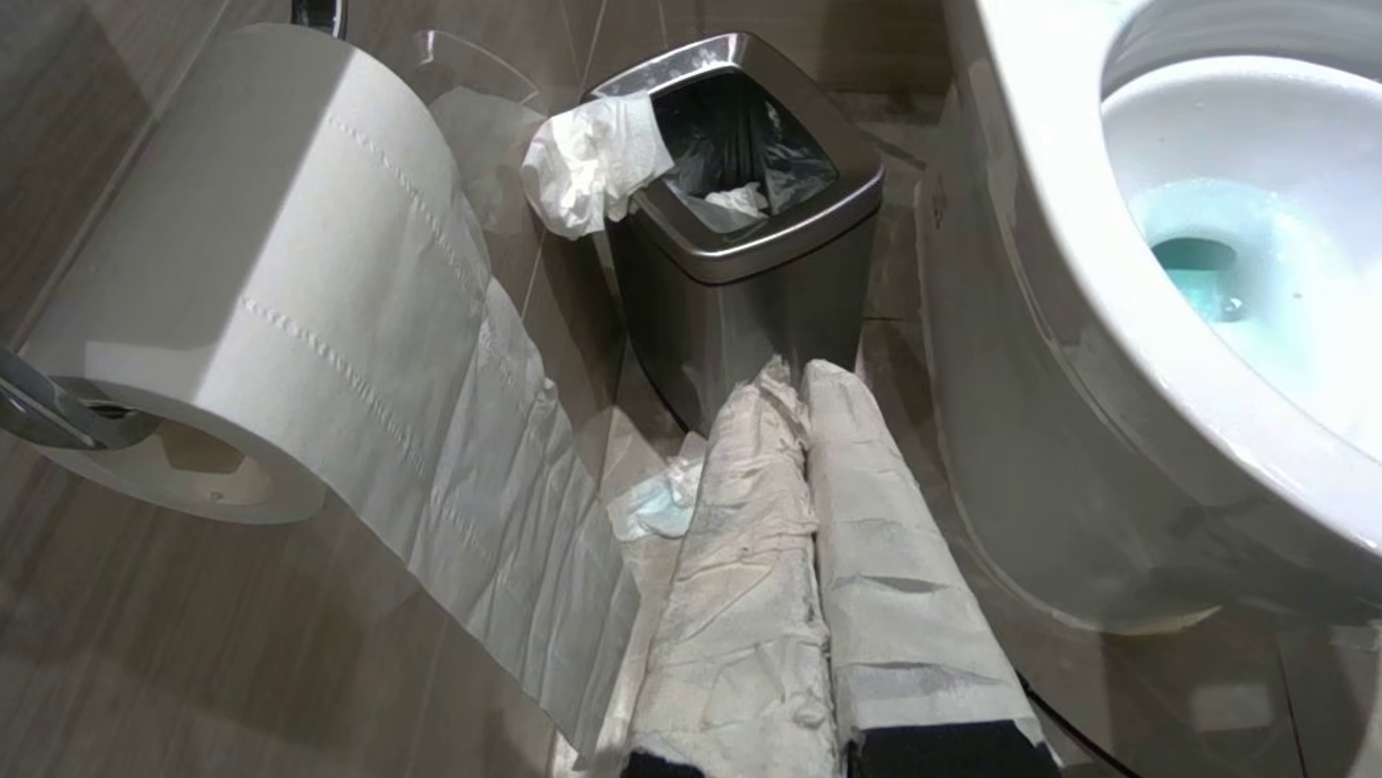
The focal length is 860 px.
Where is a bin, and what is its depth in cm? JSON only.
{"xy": [738, 282], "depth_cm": 63.6}
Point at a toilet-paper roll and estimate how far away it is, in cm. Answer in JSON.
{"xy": [279, 308], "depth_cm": 17.8}
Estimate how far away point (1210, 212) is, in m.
0.640
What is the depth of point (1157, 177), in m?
0.618
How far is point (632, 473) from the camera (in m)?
0.862
